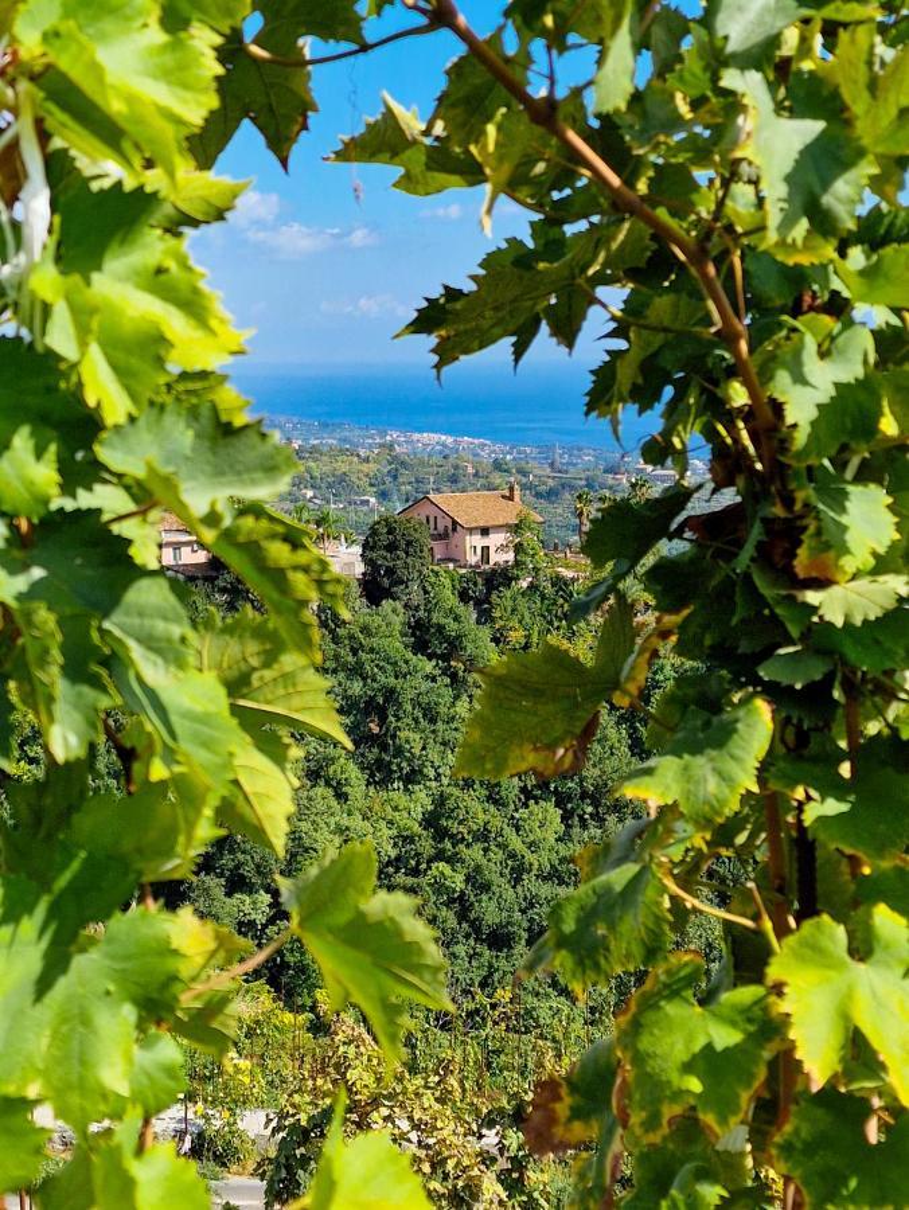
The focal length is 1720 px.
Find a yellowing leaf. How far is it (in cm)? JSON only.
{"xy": [367, 943], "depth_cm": 83.3}
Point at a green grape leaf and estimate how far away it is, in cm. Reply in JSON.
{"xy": [127, 301], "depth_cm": 82.7}
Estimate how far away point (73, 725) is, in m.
0.83
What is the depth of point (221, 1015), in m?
0.84
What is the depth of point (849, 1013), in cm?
84.2
